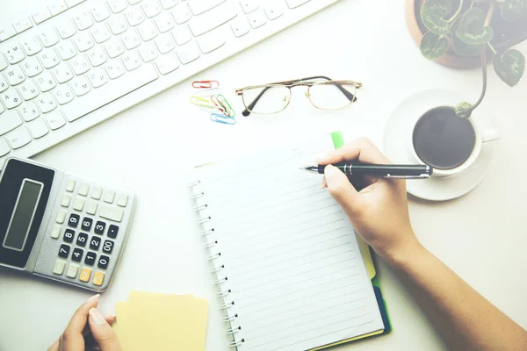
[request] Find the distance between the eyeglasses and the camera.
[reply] About 0.661 meters from the camera.
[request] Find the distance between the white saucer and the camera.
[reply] About 0.640 meters from the camera.
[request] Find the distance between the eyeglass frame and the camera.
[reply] About 0.653 meters from the camera.
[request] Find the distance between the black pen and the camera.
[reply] About 0.595 meters from the camera.
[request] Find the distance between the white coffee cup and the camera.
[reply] About 0.602 meters from the camera.
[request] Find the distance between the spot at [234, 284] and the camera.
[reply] About 0.651 meters from the camera.
